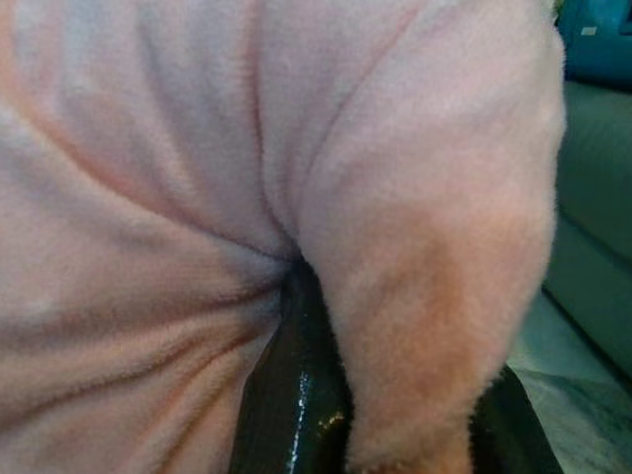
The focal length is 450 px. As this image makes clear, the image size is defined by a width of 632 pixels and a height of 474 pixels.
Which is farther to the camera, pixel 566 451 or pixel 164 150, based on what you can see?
pixel 566 451

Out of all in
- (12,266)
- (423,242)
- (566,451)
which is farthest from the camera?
(566,451)

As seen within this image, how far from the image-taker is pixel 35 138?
3.25 inches

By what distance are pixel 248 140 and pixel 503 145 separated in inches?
1.62

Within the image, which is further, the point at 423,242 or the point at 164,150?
the point at 164,150

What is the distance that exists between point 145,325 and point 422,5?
0.071 m

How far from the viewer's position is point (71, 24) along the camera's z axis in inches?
3.35

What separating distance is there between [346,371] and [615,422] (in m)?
0.792

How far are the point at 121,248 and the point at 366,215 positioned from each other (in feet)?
0.154

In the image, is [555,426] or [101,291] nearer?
[101,291]

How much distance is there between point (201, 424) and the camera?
0.084 meters

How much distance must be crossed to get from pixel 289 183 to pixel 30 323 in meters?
0.050

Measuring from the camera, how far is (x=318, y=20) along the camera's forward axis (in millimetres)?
67

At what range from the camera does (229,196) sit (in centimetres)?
8.3

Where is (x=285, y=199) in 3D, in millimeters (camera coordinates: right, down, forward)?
(-5, -6, 78)

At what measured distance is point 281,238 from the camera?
86 millimetres

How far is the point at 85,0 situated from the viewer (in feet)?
0.276

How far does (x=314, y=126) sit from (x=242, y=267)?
3.3cm

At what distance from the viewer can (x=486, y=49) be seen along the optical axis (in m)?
0.064

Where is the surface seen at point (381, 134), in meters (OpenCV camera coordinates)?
(0.009, -0.014, 0.061)

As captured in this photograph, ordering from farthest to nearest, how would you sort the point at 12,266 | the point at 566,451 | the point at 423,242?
1. the point at 566,451
2. the point at 12,266
3. the point at 423,242

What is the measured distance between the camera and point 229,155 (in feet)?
0.263

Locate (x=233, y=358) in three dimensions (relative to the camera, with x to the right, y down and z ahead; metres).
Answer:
(-0.016, 0.024, 0.089)
